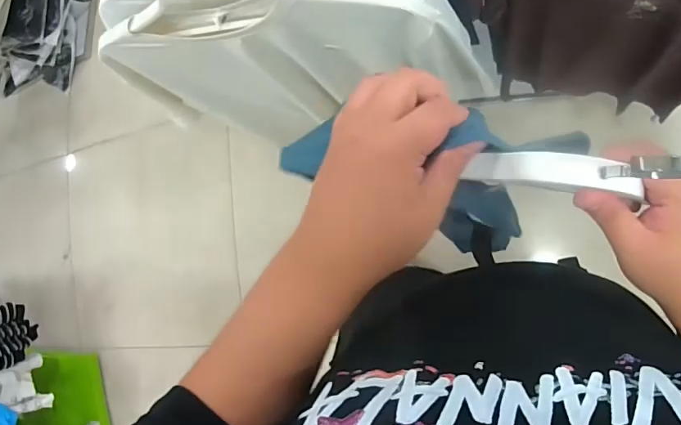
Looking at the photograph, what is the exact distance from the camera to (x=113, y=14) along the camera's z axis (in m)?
0.61

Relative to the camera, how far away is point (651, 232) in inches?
10.99

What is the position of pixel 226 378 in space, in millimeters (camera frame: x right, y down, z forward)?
(-77, 108, 317)

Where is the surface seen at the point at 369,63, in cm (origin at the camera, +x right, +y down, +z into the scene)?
(3.7, -20.9, 68.5)

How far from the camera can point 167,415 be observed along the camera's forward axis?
1.092 ft

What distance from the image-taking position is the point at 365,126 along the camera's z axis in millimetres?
301

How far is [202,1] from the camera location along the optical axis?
62.2cm

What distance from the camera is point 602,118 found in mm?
1413

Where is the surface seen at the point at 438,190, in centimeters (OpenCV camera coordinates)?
(5.8, -1.3, 29.8)

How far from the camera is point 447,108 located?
0.973 feet

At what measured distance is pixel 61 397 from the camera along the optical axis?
2.01 m

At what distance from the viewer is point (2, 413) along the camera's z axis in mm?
1157
